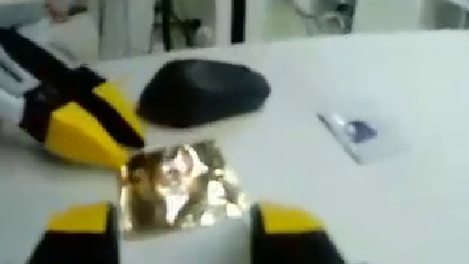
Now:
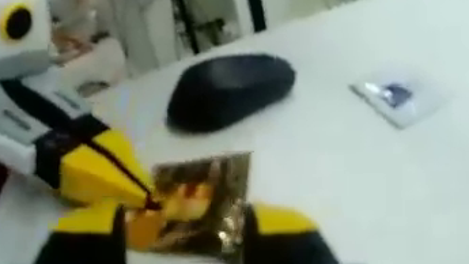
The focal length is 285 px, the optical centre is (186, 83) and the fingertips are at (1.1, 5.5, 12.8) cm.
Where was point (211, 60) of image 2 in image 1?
[191, 60]
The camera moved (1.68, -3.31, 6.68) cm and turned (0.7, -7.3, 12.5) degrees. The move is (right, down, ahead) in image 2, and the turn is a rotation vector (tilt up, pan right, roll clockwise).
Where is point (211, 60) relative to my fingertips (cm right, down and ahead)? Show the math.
Same point in image 1: (191, 60)
Lens distortion: small
Without the rotation = (191, 60) rotated by (-0.7, 7.3, -12.5) degrees = (222, 59)
Parallax in x = 222 - 211 = 11 px
Pixels from centre = 222 - 186 = 36 px
Depth = (focal length × move right - pixels from centre × move ahead) / parallax = (285 × 1.68 - 36 × 6.68) / 11 = (478.8 - 240.48) / 11 = 238.32 / 11 = 21.7 cm
Right of the camera = (x - centre x) × depth / focal length = (211 - 186) × 21.7 / 285 = 1.9 cm
Down from the camera = (y - centre y) × depth / focal length = (60 - 83) × 21.7 / 285 = -1.8 cm
Offset = (right, down, depth) - fingertips = (1.9, -1.8, 21.7) - (1.1, 5.5, 12.8) = (0.8, -7.3, 8.9) cm
Is that point where the fingertips would close? no
